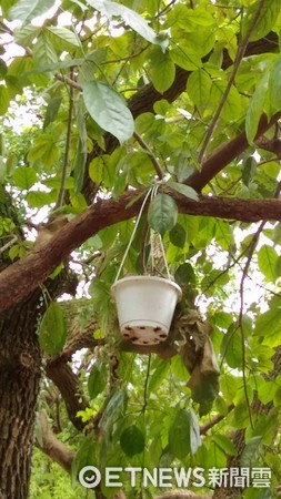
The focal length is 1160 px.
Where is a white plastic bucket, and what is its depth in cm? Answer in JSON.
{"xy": [146, 307], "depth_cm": 264.5}
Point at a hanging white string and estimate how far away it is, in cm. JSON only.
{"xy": [152, 195], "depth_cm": 273.6}
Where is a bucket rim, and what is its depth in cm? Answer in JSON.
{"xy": [147, 278], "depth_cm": 265.3}
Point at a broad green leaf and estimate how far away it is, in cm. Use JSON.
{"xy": [256, 108], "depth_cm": 226.4}
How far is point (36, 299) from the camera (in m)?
3.989
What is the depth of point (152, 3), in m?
2.963
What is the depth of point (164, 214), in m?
2.626
